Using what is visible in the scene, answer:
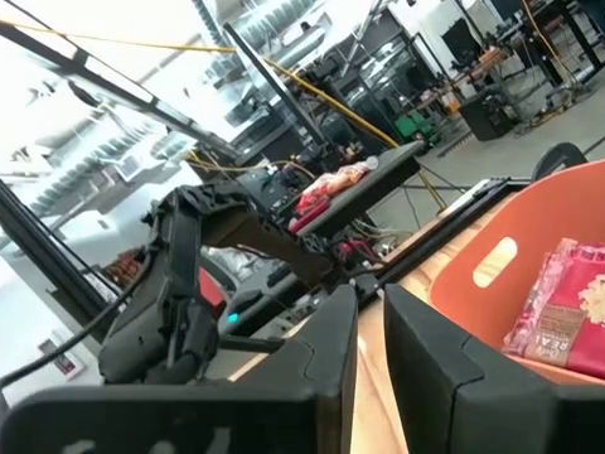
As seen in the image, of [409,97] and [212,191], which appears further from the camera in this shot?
[409,97]

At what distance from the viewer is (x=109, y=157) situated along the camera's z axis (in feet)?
14.424

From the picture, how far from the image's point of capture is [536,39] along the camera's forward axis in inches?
151.62

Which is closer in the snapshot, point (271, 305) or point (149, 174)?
point (271, 305)

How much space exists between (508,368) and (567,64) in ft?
16.238

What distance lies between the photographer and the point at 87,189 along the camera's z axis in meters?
4.388

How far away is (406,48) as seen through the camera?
188.36 inches

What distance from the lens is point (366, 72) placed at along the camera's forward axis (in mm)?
4786

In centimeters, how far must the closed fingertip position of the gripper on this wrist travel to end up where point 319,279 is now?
61.5

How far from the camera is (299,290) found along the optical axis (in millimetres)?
912

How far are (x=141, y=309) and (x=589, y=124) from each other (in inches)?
145.59

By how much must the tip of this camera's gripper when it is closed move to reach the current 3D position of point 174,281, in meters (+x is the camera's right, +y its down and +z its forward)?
(-0.131, 0.029, 0.260)

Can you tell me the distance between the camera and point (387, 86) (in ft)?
15.805

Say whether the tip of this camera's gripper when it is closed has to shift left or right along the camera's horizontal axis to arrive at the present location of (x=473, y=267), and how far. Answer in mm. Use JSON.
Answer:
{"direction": "right", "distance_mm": 137}

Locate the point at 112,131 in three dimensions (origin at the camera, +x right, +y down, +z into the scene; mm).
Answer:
(-1940, -979, 4355)

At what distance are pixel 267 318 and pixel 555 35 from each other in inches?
175.75

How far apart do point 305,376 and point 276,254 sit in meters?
0.523

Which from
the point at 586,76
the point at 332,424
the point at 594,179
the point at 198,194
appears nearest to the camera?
the point at 332,424

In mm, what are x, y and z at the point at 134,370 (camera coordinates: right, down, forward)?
(-127, 108, 319)

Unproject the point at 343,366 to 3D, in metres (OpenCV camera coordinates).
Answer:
(0.007, 0.022, 0.065)

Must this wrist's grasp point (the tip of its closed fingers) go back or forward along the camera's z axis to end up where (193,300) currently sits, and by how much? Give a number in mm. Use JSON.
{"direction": "forward", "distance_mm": 231}

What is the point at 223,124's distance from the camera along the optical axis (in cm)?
473.8

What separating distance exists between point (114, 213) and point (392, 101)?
11.065 feet

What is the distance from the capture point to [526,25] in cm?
381.7

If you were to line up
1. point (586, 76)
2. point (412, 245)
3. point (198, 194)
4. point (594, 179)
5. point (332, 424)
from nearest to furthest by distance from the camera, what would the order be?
point (332, 424) < point (594, 179) < point (198, 194) < point (412, 245) < point (586, 76)

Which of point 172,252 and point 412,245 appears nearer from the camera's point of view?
point 172,252
